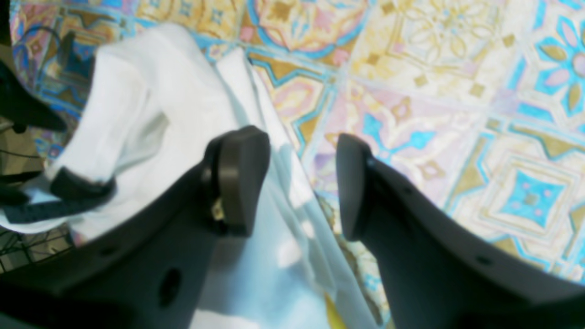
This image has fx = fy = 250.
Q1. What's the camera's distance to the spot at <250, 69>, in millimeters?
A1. Estimated at 175 millimeters.

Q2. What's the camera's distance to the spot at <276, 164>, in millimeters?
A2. It's about 175 millimeters away.

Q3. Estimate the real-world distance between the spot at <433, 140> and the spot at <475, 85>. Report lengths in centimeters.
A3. 4.0 centimeters or so.

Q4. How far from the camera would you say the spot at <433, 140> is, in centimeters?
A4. 15.7 centimeters or so.

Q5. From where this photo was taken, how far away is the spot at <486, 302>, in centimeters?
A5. Approximately 4.7 centimeters.

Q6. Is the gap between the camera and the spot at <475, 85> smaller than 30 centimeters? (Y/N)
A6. Y

